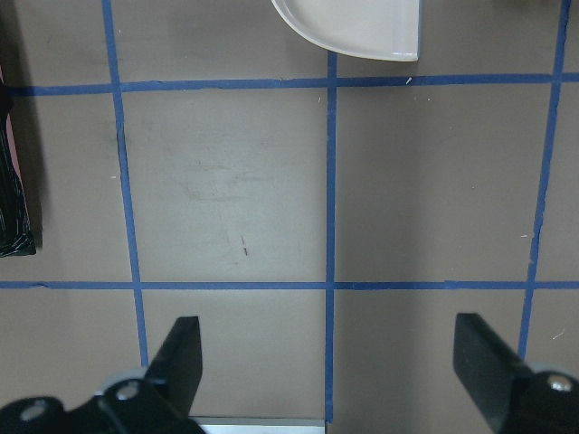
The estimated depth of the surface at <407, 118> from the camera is 46.6 cm.
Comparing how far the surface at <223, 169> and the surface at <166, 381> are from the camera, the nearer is the surface at <166, 381>.
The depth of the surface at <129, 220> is 50.8 cm.
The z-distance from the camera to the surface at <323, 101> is 46.5 cm.
